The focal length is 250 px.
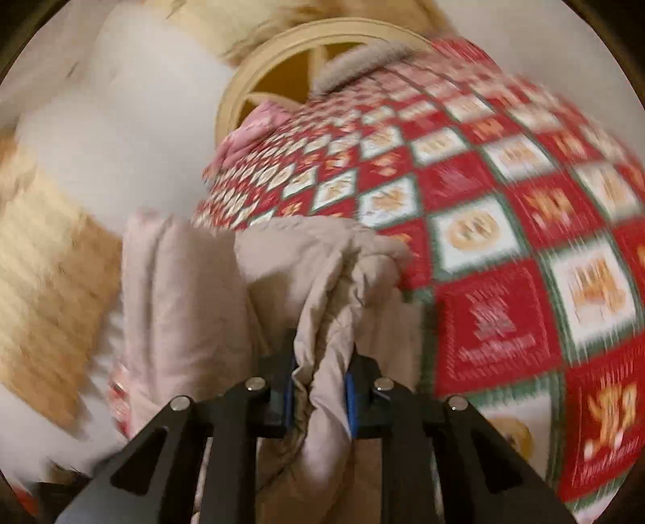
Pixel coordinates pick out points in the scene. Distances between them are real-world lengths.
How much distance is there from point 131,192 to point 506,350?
224.0cm

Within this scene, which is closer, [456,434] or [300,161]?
[456,434]

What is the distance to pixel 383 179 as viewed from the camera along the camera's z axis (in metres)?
0.312

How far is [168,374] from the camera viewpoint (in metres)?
0.084

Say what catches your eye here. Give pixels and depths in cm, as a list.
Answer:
- curved cream headboard [258,85]: 122.8 cm

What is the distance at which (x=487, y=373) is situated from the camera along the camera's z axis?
0.118 m

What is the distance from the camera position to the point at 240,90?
49.47 inches

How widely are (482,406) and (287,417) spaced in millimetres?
122

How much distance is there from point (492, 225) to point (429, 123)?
0.272 meters

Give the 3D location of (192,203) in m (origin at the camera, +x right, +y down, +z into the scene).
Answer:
(-1.127, -0.671, 2.013)

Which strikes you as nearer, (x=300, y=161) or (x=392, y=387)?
(x=392, y=387)

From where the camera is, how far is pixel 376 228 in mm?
265

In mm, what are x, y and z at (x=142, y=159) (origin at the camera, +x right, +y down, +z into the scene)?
(-1522, -1031, 1611)

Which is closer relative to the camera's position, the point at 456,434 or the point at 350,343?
the point at 456,434

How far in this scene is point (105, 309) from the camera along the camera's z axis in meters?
1.253

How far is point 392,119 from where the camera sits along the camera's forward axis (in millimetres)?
424

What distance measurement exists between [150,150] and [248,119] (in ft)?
3.604

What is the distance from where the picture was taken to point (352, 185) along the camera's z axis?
351 mm
